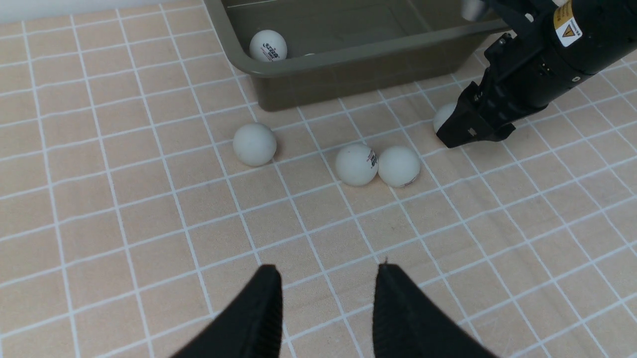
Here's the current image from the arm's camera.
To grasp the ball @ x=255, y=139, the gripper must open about 4 cm.
